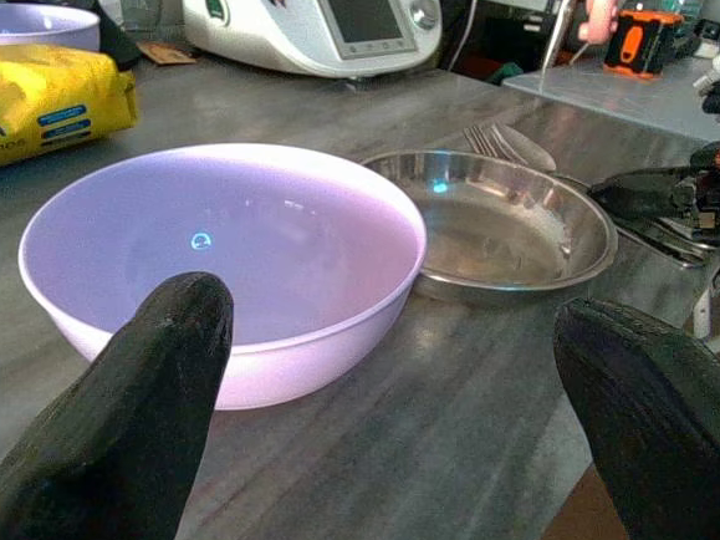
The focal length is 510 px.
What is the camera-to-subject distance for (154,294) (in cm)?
8.6

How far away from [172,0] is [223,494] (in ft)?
2.132

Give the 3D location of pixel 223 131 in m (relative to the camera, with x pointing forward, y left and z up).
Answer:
(0.429, 0.117, 0.118)

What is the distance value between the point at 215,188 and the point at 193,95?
31.2cm

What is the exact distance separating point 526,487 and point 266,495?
9.3 centimetres

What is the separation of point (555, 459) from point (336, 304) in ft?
0.354

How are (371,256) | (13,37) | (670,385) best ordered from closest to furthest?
(670,385) → (371,256) → (13,37)

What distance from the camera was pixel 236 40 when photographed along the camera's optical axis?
21.17 inches

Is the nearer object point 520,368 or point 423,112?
point 520,368

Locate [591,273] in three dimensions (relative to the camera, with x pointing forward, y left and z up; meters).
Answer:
(0.247, -0.113, -0.002)

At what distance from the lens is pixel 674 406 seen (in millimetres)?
66

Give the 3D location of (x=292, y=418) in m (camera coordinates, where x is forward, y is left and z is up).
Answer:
(0.194, 0.026, -0.057)

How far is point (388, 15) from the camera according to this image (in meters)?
0.584

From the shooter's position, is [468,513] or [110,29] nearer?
[468,513]

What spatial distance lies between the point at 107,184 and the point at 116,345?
16.4 cm

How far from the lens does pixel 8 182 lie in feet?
1.061

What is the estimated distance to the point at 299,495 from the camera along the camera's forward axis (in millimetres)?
169

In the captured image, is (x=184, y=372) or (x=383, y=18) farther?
(x=383, y=18)

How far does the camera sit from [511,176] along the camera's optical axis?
33.6 cm

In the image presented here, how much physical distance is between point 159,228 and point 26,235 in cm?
5.8

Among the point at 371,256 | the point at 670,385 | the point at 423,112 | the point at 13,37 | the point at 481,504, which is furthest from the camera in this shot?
the point at 423,112

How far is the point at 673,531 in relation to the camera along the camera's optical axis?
0.066m

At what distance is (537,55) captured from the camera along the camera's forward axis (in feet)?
2.684
